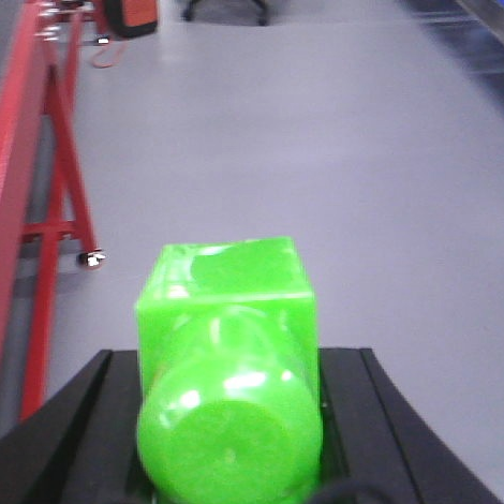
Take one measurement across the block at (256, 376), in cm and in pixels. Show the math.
True size: about 3.3 cm
Edges: (141, 376), (319, 376)
Size in the image = 319 - 141 = 178 px
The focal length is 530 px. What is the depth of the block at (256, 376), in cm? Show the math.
Depth = focal length * true size / size in the image = 530 * 3.3 / 178 = 9.8 cm
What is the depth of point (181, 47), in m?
2.628
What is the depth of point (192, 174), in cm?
190.5
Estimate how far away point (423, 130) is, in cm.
207.2
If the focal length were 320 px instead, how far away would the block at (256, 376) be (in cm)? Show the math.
Depth = focal length * true size / size in the image = 320 * 3.3 / 178 = 5.9 cm
